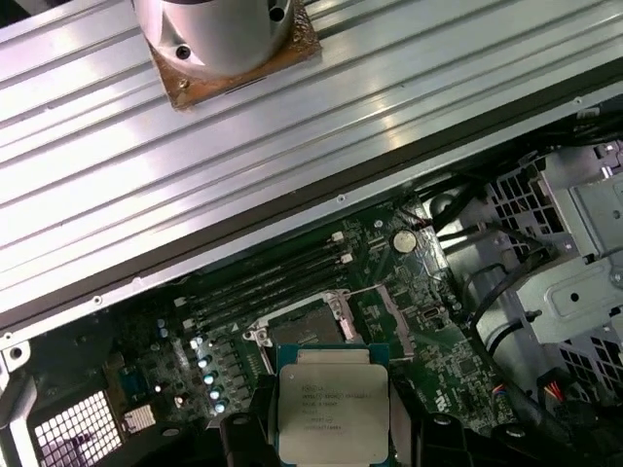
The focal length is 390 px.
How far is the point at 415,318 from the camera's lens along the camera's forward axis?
13.50 inches

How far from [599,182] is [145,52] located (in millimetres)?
418

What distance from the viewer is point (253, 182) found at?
37.6 cm

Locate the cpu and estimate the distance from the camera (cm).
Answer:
(330, 413), 14.7 cm

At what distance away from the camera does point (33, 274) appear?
0.372 meters

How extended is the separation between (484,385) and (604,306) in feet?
0.403

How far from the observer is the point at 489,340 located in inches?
13.86

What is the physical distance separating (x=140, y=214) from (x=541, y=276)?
34.9 cm

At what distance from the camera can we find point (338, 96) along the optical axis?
383mm

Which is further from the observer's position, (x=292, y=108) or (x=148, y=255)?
(x=292, y=108)

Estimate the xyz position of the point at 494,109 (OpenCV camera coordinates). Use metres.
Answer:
(0.097, -0.069, 0.204)

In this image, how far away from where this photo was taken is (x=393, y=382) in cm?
14.3

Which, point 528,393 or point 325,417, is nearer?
point 325,417

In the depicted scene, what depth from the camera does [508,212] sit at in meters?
0.337

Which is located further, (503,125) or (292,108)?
(292,108)

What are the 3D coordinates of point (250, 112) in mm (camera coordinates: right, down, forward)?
(-61, -126, 383)

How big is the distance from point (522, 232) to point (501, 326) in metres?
0.091

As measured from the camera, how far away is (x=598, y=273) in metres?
0.262
